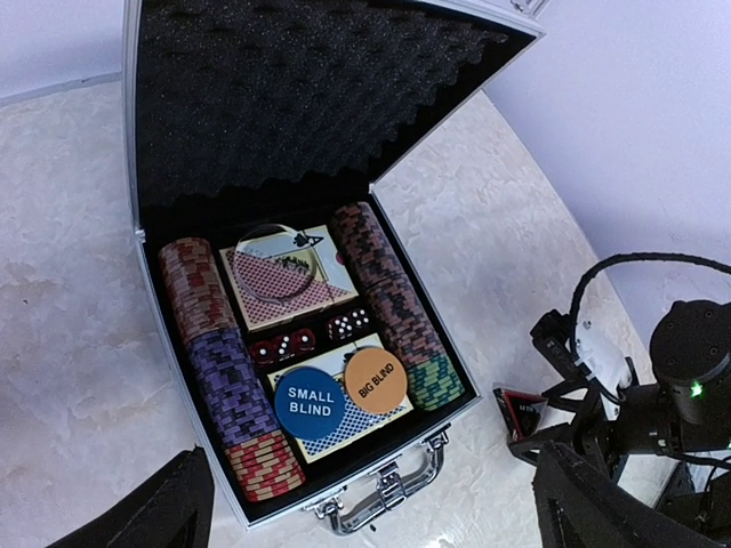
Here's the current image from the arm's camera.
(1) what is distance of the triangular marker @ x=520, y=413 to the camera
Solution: Approx. 342 mm.
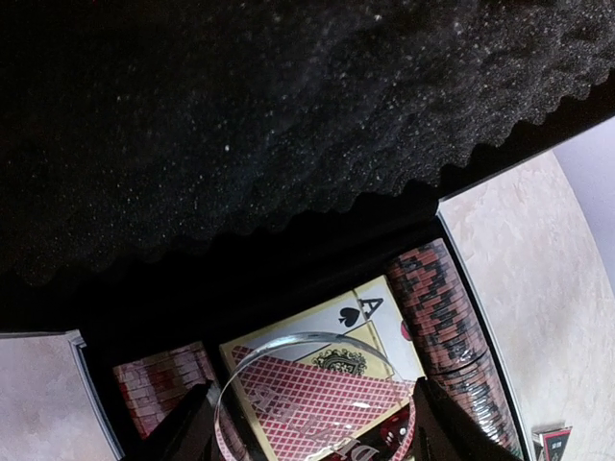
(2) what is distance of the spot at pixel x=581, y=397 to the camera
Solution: Approx. 251 mm.
